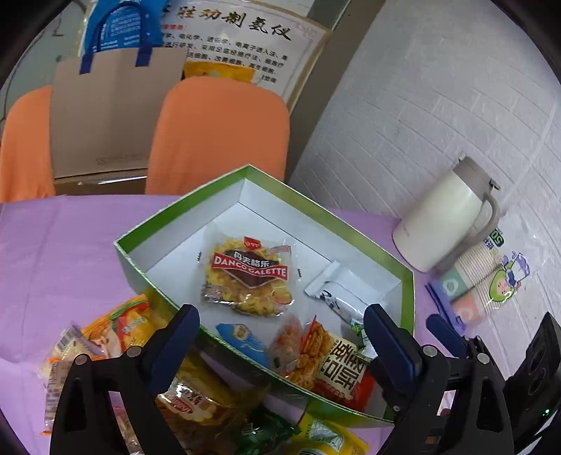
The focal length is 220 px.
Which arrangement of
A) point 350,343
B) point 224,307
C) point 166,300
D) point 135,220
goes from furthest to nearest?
point 135,220, point 224,307, point 350,343, point 166,300

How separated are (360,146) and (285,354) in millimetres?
704

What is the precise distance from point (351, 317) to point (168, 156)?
0.506m

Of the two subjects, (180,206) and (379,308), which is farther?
(180,206)

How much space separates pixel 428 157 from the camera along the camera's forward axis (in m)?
0.435

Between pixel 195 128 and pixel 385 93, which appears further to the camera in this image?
pixel 385 93

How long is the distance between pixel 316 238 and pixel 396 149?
17.98 inches

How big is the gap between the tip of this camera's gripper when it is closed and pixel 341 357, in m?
0.102

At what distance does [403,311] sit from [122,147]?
2.445ft

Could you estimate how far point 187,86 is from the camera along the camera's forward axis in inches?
14.48

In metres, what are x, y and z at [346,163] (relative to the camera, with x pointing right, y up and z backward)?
(0.235, 0.298, -0.717)

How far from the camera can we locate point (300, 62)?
61.8 centimetres

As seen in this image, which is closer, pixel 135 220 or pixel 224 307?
pixel 224 307

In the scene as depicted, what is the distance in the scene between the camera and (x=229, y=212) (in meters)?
0.305

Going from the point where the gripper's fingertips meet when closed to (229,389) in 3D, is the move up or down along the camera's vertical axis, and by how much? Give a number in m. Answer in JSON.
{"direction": "down", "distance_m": 0.061}

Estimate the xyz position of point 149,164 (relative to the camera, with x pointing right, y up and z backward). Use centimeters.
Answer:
(-32.3, 19.9, -43.0)

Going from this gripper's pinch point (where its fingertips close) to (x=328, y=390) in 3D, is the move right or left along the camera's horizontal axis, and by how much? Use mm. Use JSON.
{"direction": "right", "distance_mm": 42}

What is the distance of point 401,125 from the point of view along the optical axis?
49.3 centimetres

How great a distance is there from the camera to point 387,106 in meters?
0.524

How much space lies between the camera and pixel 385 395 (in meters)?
0.097

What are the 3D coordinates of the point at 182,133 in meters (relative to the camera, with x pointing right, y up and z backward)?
(-0.235, 0.267, -0.423)

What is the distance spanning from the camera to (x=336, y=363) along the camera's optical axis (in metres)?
0.175

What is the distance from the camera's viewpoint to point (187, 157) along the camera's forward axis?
0.461 metres

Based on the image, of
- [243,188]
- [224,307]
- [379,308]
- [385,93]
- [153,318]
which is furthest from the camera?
[385,93]

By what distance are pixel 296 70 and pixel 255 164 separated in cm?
50.7

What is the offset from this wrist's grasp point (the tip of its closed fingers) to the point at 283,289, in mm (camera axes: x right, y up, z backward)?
(2, -9, -85)

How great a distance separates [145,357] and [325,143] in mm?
921
